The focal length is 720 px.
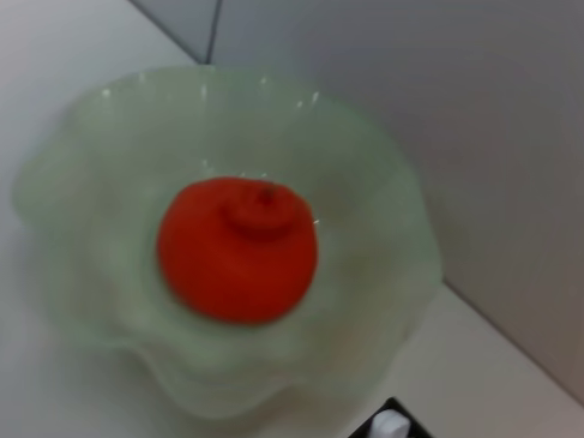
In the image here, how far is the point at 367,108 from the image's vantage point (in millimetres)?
427

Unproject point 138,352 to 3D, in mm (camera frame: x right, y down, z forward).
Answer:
(-69, 60, 325)

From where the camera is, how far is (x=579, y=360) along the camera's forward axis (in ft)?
1.331

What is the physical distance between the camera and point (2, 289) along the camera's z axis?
0.370m

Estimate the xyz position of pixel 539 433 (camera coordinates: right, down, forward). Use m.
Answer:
(0.131, 0.114, 0.398)

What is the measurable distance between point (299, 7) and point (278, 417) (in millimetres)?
232

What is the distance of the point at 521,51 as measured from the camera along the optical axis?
343 mm

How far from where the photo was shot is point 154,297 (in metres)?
0.382

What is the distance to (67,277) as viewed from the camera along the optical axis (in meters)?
0.343

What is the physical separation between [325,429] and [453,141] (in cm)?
16.5

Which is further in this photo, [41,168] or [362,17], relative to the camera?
[362,17]

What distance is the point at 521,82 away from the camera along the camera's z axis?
351mm

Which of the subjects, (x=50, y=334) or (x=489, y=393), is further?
(x=489, y=393)

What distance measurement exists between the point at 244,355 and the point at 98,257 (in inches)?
3.59

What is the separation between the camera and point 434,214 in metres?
0.429

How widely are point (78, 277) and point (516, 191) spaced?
0.226 m

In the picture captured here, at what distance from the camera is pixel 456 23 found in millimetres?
360

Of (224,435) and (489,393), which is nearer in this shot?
(224,435)

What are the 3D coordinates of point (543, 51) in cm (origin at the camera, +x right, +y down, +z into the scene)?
(11.4, -7.7, 33.6)

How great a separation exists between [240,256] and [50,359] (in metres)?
0.105

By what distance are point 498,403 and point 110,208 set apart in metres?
0.238
